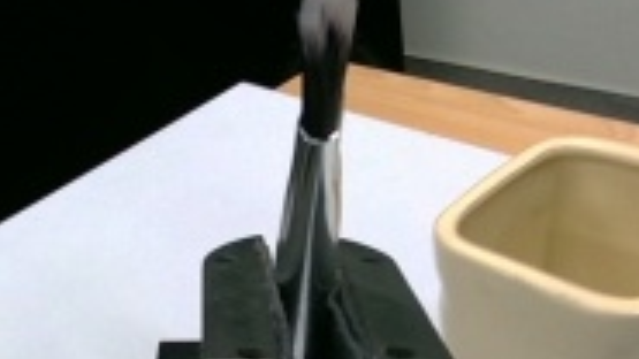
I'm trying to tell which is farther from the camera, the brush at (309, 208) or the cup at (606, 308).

the cup

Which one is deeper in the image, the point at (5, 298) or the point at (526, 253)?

the point at (5, 298)

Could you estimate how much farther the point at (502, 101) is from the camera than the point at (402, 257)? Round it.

17 cm

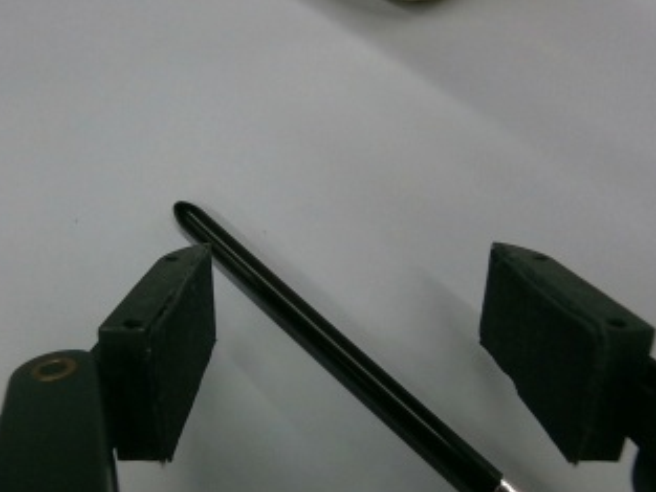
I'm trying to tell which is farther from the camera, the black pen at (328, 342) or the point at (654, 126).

the point at (654, 126)

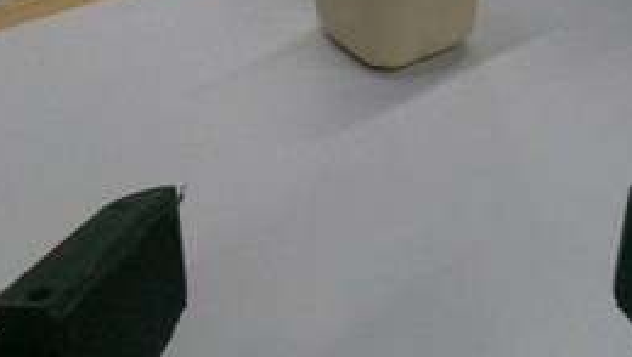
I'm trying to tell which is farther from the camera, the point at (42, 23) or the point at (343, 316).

the point at (42, 23)

